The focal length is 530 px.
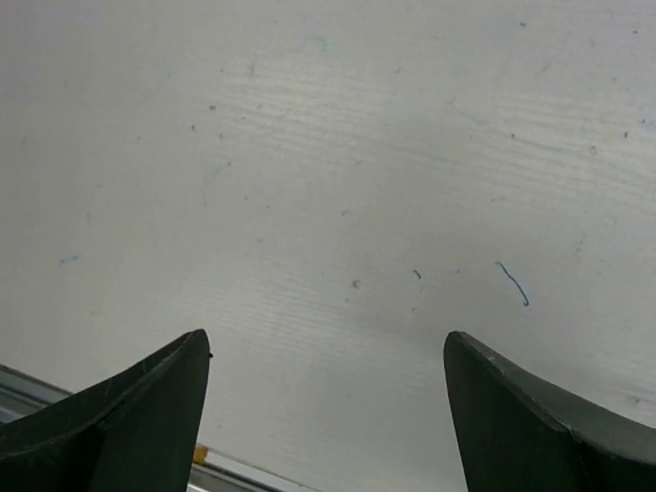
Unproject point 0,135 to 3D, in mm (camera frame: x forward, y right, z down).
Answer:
(336, -208, -70)

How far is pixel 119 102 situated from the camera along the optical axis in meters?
0.306

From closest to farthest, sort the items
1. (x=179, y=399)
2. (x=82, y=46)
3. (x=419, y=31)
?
(x=179, y=399)
(x=419, y=31)
(x=82, y=46)

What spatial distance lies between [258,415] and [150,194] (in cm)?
13.9

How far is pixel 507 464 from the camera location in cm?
9.6

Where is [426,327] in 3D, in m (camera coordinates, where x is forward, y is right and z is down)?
(0.252, 0.047, 0.040)

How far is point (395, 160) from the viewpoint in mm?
256

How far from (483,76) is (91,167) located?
8.84 inches

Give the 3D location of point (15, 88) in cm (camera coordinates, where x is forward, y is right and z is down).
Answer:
(33.1, -19.4, -9.8)

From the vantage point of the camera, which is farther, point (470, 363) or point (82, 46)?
point (82, 46)

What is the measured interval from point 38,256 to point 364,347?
8.52 inches

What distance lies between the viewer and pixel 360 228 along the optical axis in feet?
0.860

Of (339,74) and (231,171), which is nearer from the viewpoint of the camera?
(339,74)

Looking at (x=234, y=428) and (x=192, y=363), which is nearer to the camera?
(x=192, y=363)

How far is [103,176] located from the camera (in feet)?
1.021

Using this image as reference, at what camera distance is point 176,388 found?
115 millimetres

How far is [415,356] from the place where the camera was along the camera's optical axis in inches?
10.02

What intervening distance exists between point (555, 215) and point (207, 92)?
0.188m

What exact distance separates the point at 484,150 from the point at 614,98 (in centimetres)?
5.6

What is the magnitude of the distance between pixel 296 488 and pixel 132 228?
0.571 feet

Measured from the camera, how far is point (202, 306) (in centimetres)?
29.2

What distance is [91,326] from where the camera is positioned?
0.318 m

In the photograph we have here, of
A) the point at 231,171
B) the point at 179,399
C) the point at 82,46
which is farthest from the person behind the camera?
the point at 82,46
